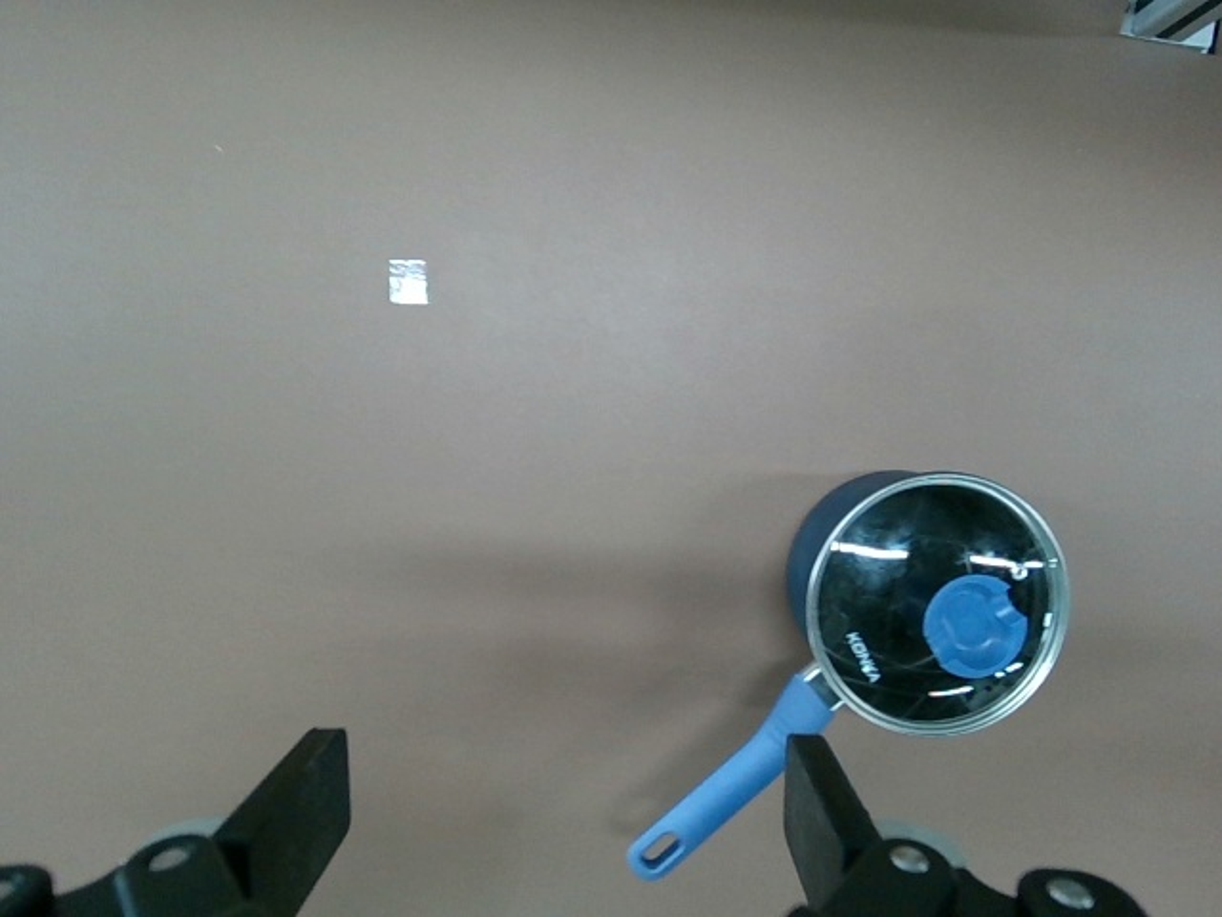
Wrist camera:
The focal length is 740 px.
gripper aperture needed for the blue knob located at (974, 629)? about 5.4cm
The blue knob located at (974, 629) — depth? about 43.1cm
